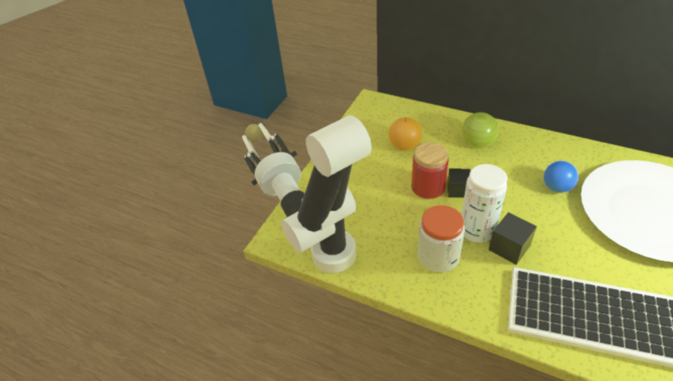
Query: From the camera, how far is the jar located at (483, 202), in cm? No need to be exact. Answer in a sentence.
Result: The jar located at (483, 202) sits 92 cm from the camera.
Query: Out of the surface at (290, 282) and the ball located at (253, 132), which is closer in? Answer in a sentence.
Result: Of the surface at (290, 282) and the ball located at (253, 132), the camera is closer to the ball located at (253, 132).
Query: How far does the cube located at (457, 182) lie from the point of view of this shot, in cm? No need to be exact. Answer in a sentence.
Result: In this image, the depth of the cube located at (457, 182) is roughly 106 cm.
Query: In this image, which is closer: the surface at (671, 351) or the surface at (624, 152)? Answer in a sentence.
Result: Weighing the surface at (671, 351) against the surface at (624, 152) for camera distance, the nearer is the surface at (671, 351).
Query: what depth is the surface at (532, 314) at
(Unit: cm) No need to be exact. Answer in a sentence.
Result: The surface at (532, 314) is at a depth of 87 cm.
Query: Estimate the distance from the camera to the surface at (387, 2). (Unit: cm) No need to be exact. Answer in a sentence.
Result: Along the camera's viewing axis, the surface at (387, 2) is 132 cm out.
